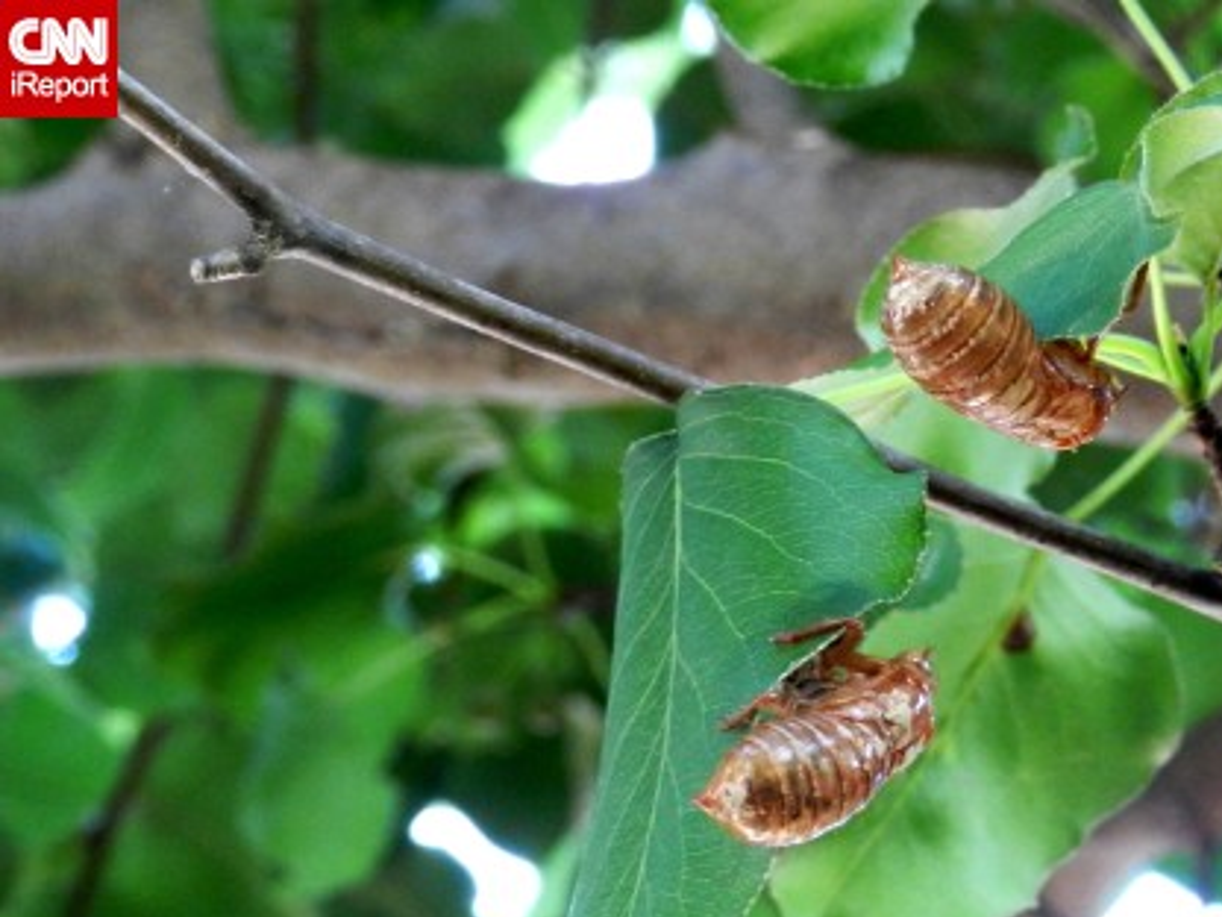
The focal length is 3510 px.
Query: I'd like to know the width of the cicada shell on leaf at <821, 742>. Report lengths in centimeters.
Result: 1.5
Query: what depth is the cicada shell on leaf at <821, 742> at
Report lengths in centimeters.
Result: 35.0
